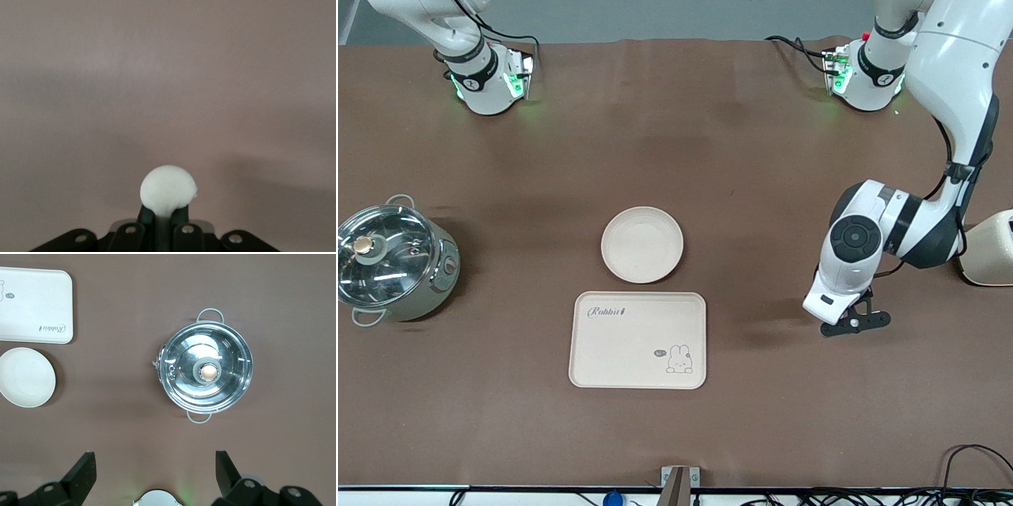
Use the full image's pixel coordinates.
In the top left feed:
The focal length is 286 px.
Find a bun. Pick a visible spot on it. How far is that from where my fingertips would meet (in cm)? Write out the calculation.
Where the fingertips would meet: pixel (166, 219), depth ≈ 16.4 cm
Bun: pixel (167, 188), depth ≈ 14.1 cm
Forward = object depth - fingertip depth = 14.1 - 16.4 = -2.3 cm
Right of the fingertips ≈ 0.2 cm
Down from the fingertips ≈ -2.4 cm
Distance = √(forward² + right² + down²) = √((-2.3)² + 0.2² + (-2.4)²) = 3.3 cm
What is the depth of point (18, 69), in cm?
26.7
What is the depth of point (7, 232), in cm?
28.3
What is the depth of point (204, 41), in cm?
22.7
